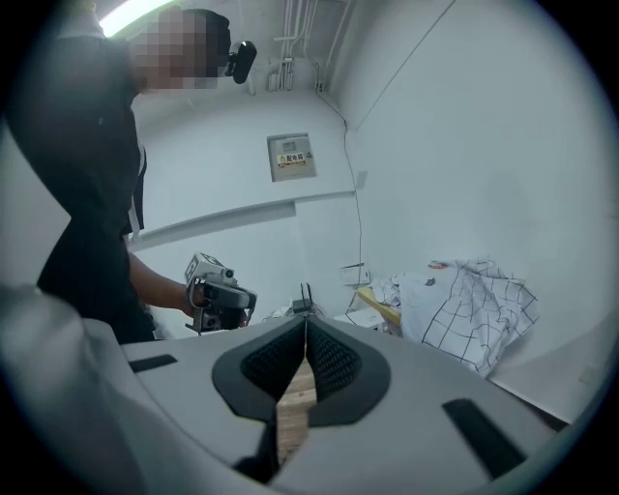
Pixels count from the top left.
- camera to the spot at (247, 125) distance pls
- 130.8 cm
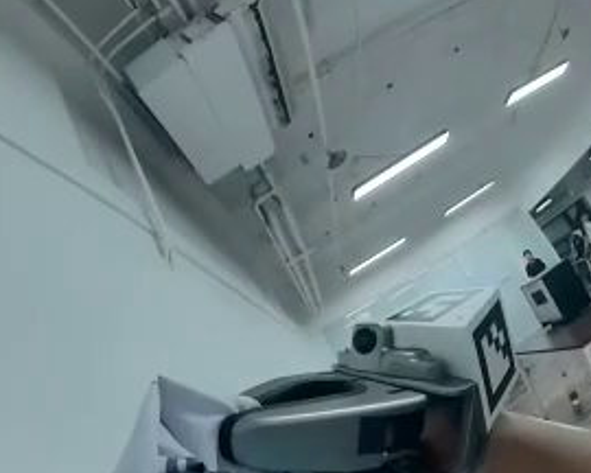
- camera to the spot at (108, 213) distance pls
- 82.1 cm
